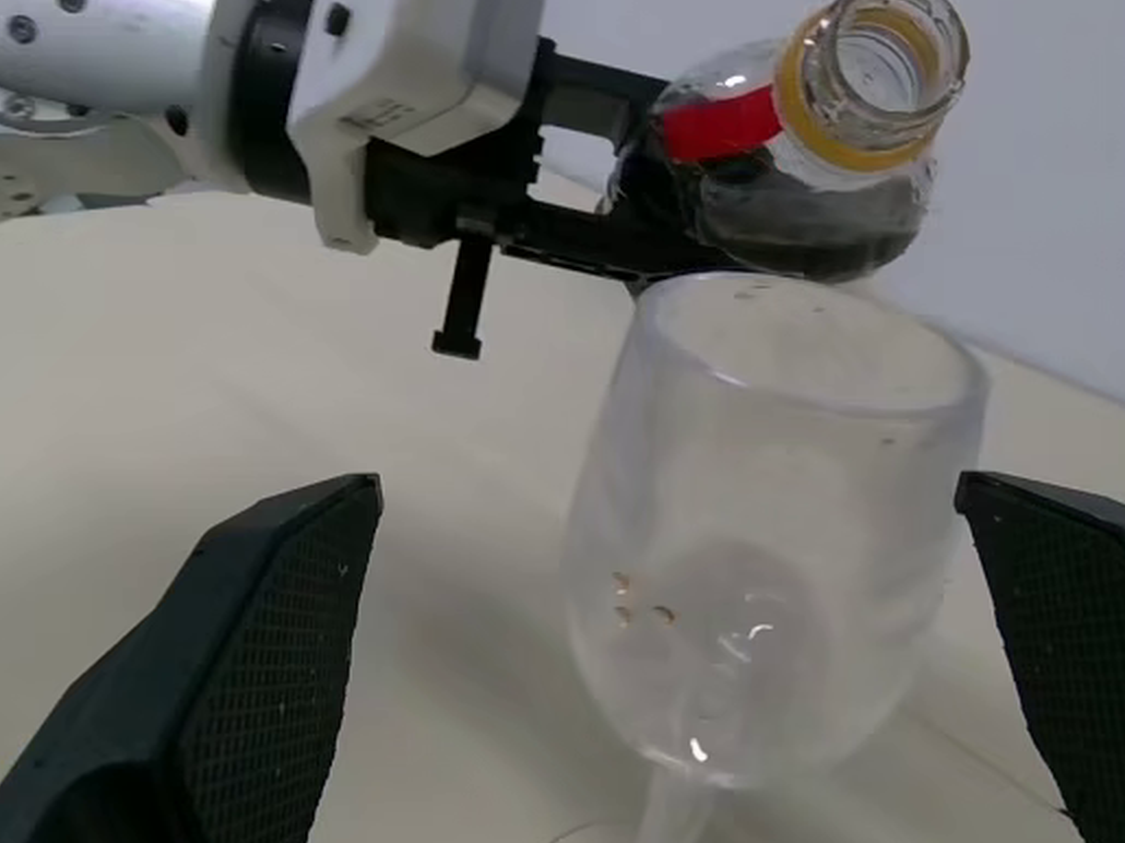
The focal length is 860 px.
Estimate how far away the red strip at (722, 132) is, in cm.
16.6
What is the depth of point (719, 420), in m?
0.136
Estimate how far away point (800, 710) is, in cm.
15.0
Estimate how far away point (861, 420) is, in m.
0.128
